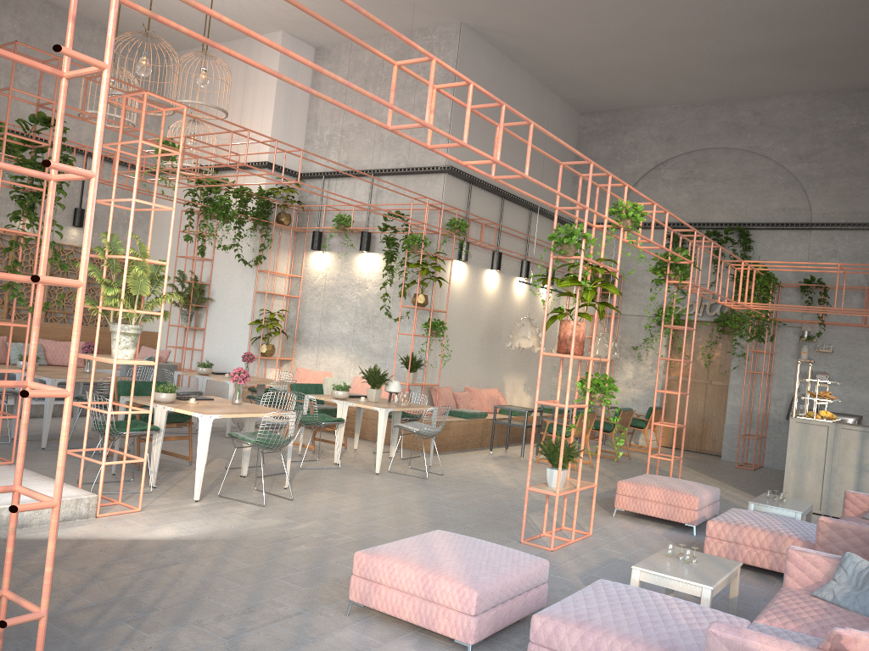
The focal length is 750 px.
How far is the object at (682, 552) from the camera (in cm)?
518.4
